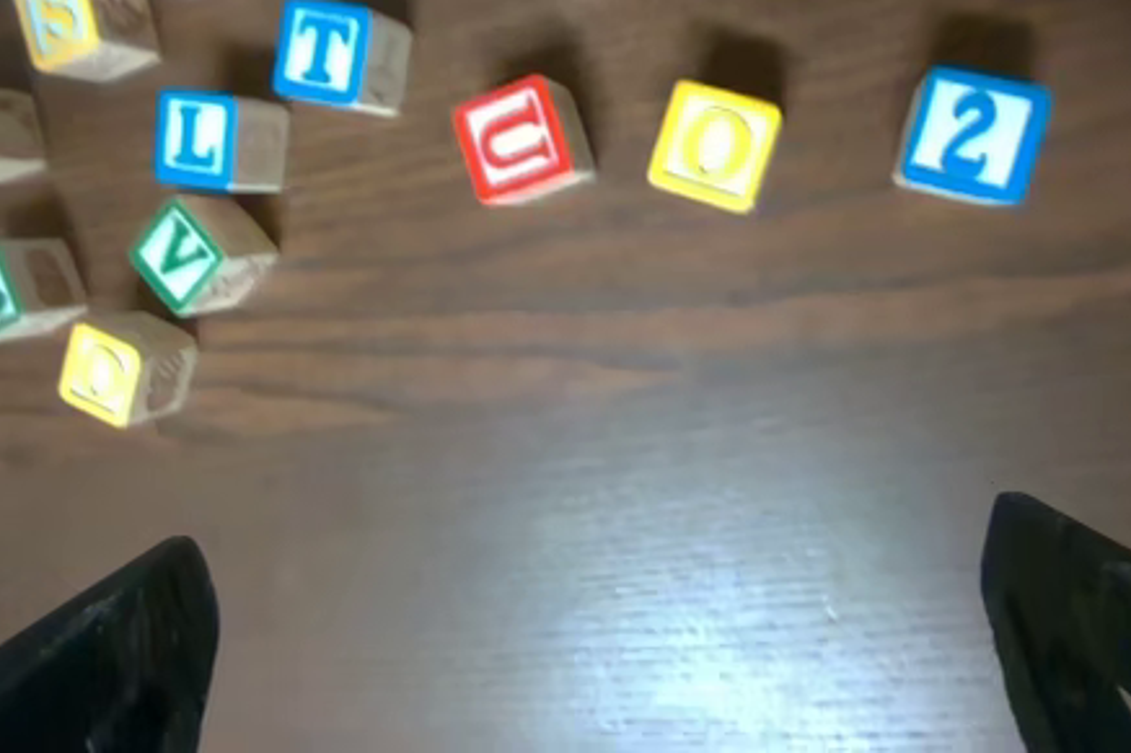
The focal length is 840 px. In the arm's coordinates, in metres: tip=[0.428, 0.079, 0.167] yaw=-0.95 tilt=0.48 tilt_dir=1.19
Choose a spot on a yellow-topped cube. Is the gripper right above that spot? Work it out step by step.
Yellow-topped cube: pixel (81, 3)
Going straight down, the gripper lands at: (724, 378)
Offset right in the image ≈ -0.211 m
Offset up in the image ≈ 0.124 m
Image right, in the arm's axes = (cos(yaw), sin(yaw)) = (cos(-0.95), sin(-0.95)) = (0.582, -0.813)
Image up, in the arm's axes = (-sin(yaw), cos(yaw)) = (0.813, 0.582)
Move = offset right × image right + offset up × image up = -0.211 × (0.582, -0.813) + 0.124 × (0.813, 0.582) = (-0.022, 0.244) m
Target = tip + move = (0.428, 0.079) + (-0.022, 0.244) = (0.406, 0.323) m
Distance to move = √((-0.022)² + 0.244²) = 0.245 m
Lined up (within 0.02 m)? 0.245 ≥ 0.02, so no
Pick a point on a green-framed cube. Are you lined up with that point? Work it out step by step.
Green-framed cube: pixel (203, 252)
Going straight down, the gripper lands at: (724, 378)
Offset right in the image ≈ -0.167 m
Offset up in the image ≈ 0.040 m
Image right, in the arm's axes = (cos(yaw), sin(yaw)) = (cos(-0.95), sin(-0.95)) = (0.582, -0.813)
Image up, in the arm's axes = (-sin(yaw), cos(yaw)) = (0.813, 0.582)
Move = offset right × image right + offset up × image up = -0.167 × (0.582, -0.813) + 0.040 × (0.813, 0.582) = (-0.065, 0.159) m
Target = tip + move = (0.428, 0.079) + (-0.065, 0.159) = (0.363, 0.238) m
Distance to move = √((-0.065)² + 0.159²) = 0.172 m
Lined up (within 0.02 m)? 0.172 ≥ 0.02, so no
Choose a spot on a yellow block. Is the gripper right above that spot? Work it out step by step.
Yellow block: pixel (720, 128)
Going straight down, the gripper lands at: (724, 378)
Offset right in the image ≈ 0.002 m
Offset up in the image ≈ 0.073 m
Image right, in the arm's axes = (cos(yaw), sin(yaw)) = (cos(-0.95), sin(-0.95)) = (0.582, -0.813)
Image up, in the arm's axes = (-sin(yaw), cos(yaw)) = (0.813, 0.582)
Move = offset right × image right + offset up × image up = 0.002 × (0.582, -0.813) + 0.073 × (0.813, 0.582) = (0.061, 0.041) m
Target = tip + move = (0.428, 0.079) + (0.061, 0.041) = (0.489, 0.120) m
Distance to move = √(0.061² + 0.041²) = 0.073 m
Lined up (within 0.02 m)? 0.073 ≥ 0.02, so no
